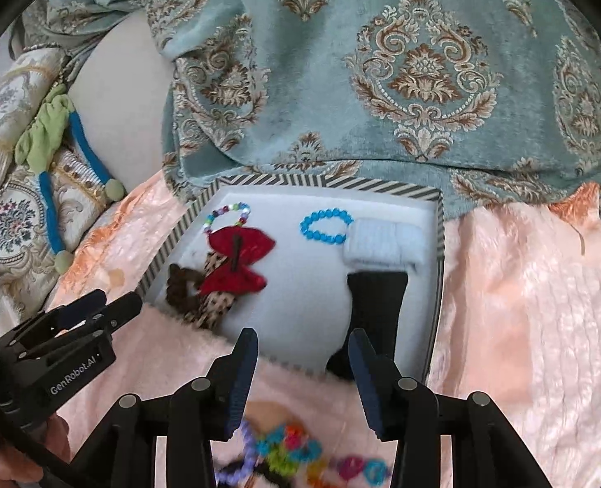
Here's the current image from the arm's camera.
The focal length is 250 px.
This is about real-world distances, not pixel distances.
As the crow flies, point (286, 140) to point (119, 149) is 21 inches.
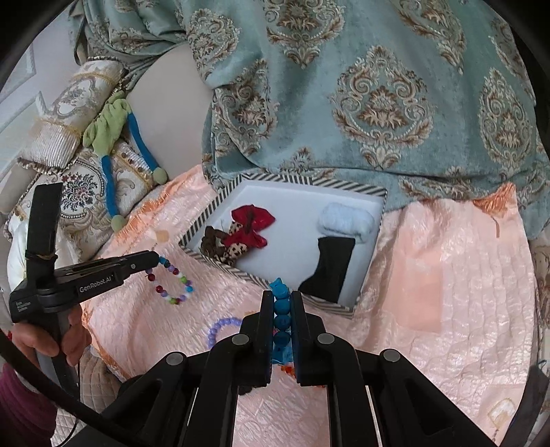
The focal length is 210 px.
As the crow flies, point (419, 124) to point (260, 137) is 14 inches.
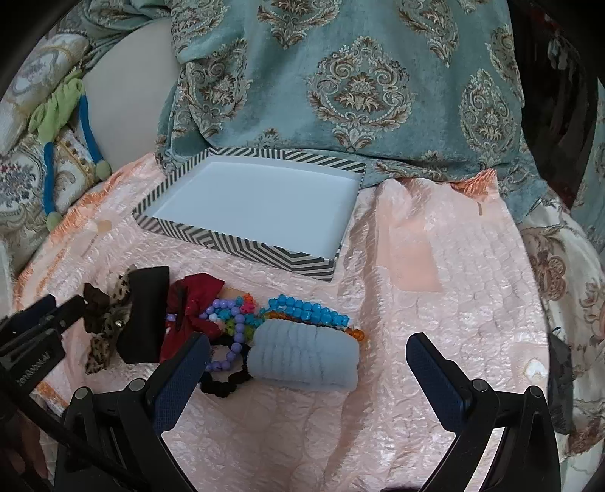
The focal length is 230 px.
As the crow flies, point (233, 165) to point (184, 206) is 5 inches.
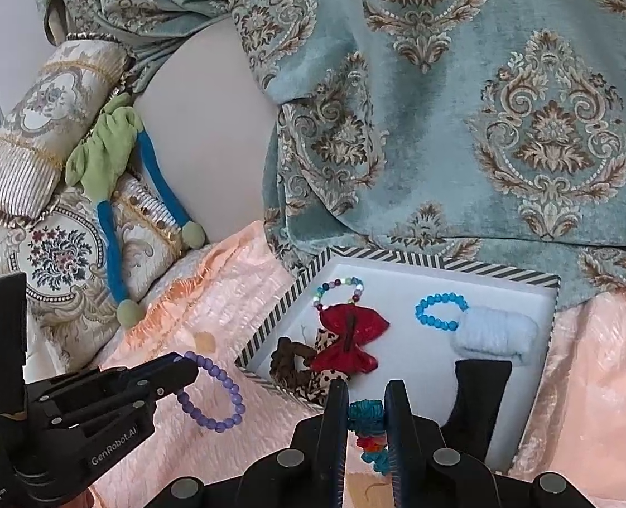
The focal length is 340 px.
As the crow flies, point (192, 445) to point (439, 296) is 14 inches.
